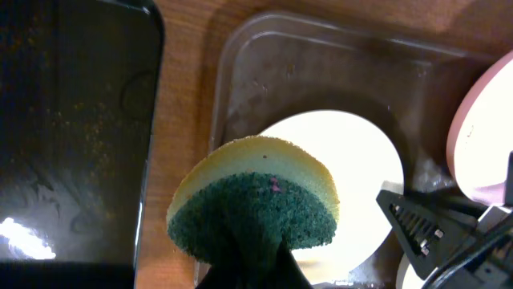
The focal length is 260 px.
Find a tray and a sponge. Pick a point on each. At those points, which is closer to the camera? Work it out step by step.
Tray: pixel (303, 64), depth ≈ 23.1 cm
Sponge: pixel (255, 200), depth ≈ 7.5 cm
Comparison: 7.5 < 23.1
Closer to the camera: sponge
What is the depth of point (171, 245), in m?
0.26
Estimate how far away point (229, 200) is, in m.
0.08
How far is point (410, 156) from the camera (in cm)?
28.0
